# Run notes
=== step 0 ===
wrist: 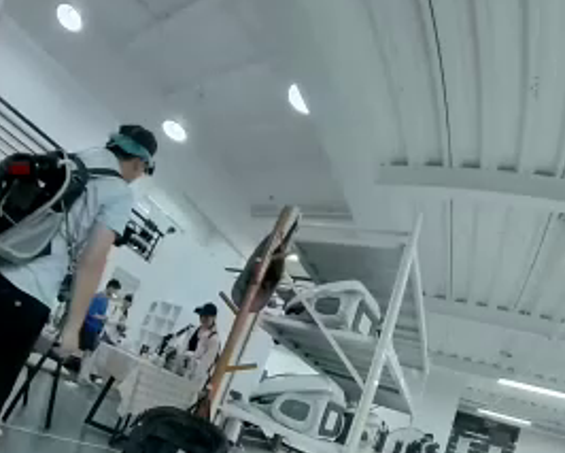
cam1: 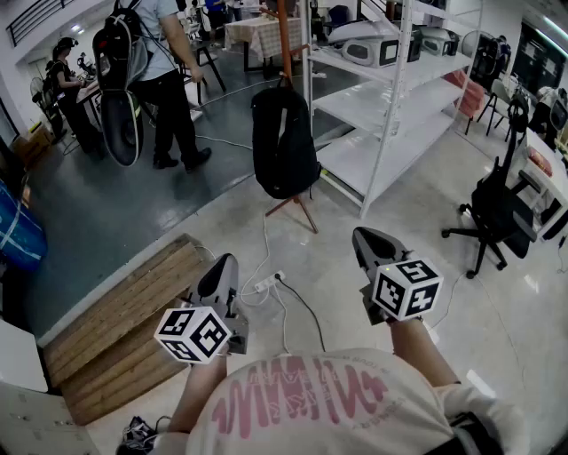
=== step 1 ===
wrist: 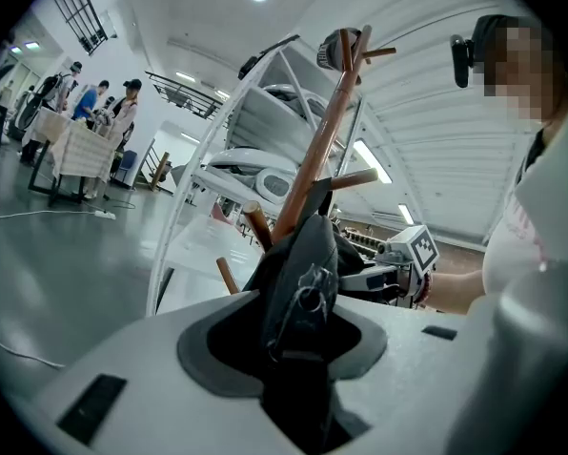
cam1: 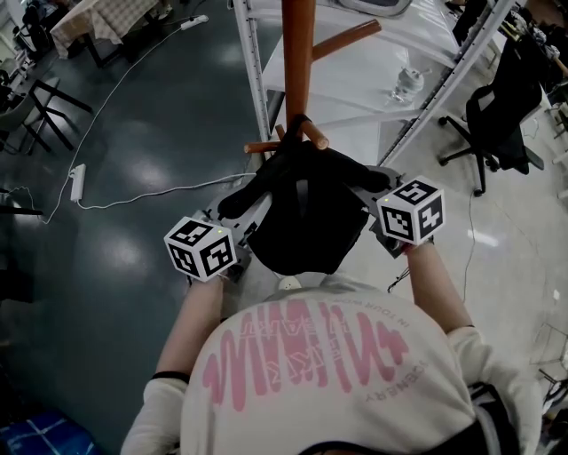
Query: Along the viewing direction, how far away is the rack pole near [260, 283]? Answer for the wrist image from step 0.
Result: 1.01 metres.
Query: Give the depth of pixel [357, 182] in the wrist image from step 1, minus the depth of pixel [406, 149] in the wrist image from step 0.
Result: -2.05 metres.
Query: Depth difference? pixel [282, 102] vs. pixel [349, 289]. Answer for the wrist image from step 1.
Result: 0.32 metres.
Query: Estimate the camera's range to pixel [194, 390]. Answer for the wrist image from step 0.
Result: 2.59 metres.
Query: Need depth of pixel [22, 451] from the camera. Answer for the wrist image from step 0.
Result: 1.17 metres.
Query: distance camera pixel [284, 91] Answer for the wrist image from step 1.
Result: 0.51 metres.
